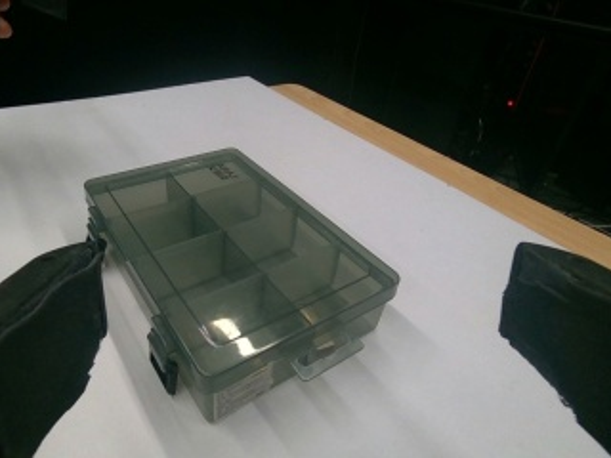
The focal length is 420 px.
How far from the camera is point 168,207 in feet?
0.972

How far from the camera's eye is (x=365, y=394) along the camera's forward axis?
0.787 ft

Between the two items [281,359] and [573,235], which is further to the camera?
[573,235]

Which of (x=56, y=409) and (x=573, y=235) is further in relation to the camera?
(x=573, y=235)

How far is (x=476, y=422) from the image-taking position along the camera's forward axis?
23.6 cm

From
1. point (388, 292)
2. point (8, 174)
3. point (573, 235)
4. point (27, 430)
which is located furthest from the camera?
point (573, 235)

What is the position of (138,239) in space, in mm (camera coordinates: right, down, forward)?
(-105, 7, 252)

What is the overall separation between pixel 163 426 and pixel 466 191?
0.403 metres

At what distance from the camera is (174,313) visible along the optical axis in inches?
8.21

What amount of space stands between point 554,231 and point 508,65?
5.679ft

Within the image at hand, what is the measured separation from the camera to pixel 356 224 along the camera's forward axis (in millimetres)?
375

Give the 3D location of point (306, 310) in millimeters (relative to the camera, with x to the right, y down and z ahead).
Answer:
(0, 44, 224)

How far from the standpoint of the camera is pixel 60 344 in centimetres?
6.6

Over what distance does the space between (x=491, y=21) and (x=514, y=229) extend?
88.7cm

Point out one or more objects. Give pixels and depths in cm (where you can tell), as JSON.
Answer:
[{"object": "latch", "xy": [163, 361], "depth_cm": 20.6}, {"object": "box", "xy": [233, 273]}]

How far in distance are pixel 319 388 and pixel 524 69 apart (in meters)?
2.019

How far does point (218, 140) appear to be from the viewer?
479 mm

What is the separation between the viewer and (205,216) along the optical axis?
29.6 centimetres
